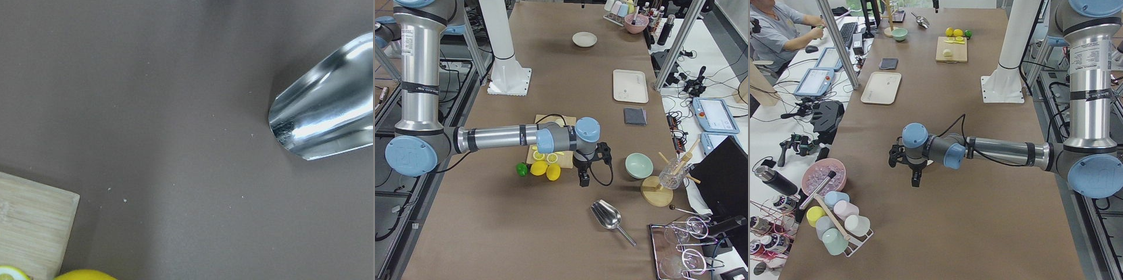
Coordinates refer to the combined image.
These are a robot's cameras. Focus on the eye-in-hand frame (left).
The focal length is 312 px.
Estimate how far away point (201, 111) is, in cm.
31.2
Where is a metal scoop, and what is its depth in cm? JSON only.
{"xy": [343, 114], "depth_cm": 29.2}
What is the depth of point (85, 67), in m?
0.311
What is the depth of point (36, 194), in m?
0.301
